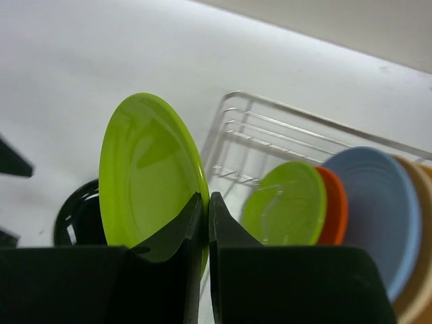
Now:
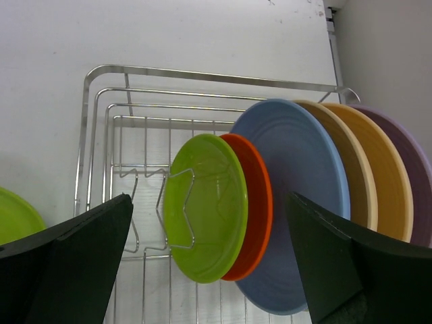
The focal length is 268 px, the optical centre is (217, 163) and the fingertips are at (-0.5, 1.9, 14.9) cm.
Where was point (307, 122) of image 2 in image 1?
[396, 176]
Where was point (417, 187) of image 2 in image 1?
out of view
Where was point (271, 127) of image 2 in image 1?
[360, 171]
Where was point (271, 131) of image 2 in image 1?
[359, 175]
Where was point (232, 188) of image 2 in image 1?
[311, 210]
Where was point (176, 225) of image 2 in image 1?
[252, 227]
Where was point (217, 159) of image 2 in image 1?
[304, 185]
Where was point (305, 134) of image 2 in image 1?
[392, 184]
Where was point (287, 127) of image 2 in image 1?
[376, 175]
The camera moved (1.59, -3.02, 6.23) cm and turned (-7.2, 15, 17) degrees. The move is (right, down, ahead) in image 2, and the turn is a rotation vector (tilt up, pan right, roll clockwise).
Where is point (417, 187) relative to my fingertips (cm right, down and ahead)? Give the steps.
Same point in image 1: out of view, so can't triangulate
Estimated depth ≈ 20.0 cm
Right of the camera ≈ 15.2 cm
Down from the camera ≈ 1.8 cm
Offset = (right, down, depth) - fingertips = (15.2, 1.8, 20.0) - (-0.5, 1.9, 14.9) = (15.7, -0.1, 5.1) cm
Between the fingers? no
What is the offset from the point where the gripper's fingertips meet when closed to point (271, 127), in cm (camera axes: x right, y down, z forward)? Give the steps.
Same point in image 1: (360, 171)
Lens distortion: small
Without the rotation = (360, 171) rotated by (7.2, -15, -17) degrees = (273, 109)
Parallax in y = 109 - 127 = -18 px
Pixels from centre = 109 - 163 = -54 px
Depth = (focal length · move down - pixels from centre · move ahead) / parallax = (268 · (-3.02) - (-54) · 6.23) / (-18) = (-809.36 - (-336.42)) / (-18) = -472.94 / (-18) = 26.3 cm
Right of the camera = (x - centre x) · depth / focal length = (271 - 217) · 26.3 / 268 = 5.3 cm
Down from the camera = (y - centre y) · depth / focal length = (127 - 163) · 26.3 / 268 = -3.5 cm
Offset = (right, down, depth) - fingertips = (5.3, -3.5, 26.3) - (-0.5, 1.9, 14.9) = (5.8, -5.4, 11.4) cm
Between the fingers? no
